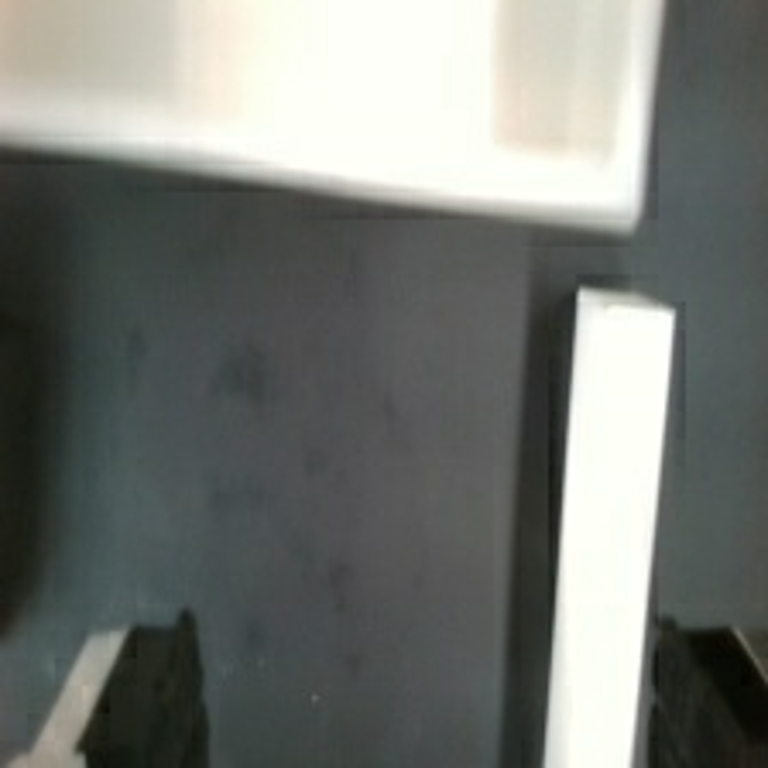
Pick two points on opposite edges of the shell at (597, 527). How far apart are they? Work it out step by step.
Real size ~ 3.5 cm
Edge pixels: (559, 525), (658, 532)
Size in the image = sqrt((658 - 559)**2 + (532 - 525)**2) = 99 px
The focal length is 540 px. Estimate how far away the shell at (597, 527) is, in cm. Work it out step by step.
Distance from the camera = focal length * real size / size in the image = 540 * 3.5 / 99 = 19.1 cm
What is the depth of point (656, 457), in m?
0.179
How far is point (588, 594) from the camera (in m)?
0.186
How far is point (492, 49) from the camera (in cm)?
19.2
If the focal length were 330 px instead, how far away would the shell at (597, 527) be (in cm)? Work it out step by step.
Distance from the camera = focal length * real size / size in the image = 330 * 3.5 / 99 = 11.7 cm
